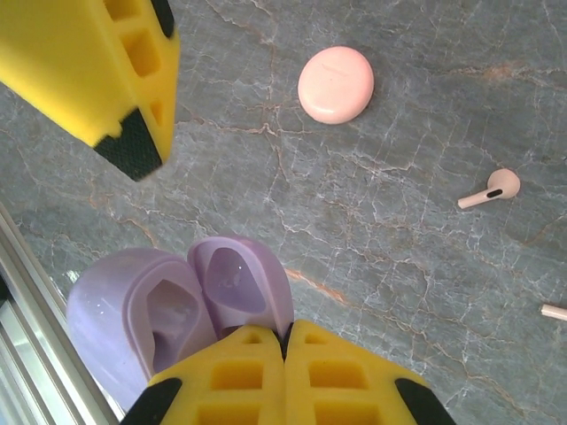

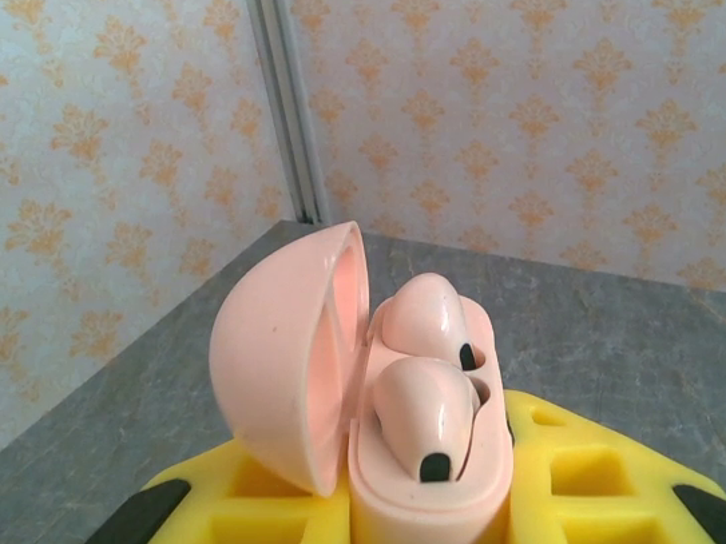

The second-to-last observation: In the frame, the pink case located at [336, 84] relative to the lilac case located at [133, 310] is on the right.
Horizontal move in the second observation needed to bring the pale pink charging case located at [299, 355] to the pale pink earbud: right.
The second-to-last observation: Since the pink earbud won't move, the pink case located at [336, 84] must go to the right in the image to meet it.
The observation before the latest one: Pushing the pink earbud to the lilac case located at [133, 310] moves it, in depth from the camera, closer
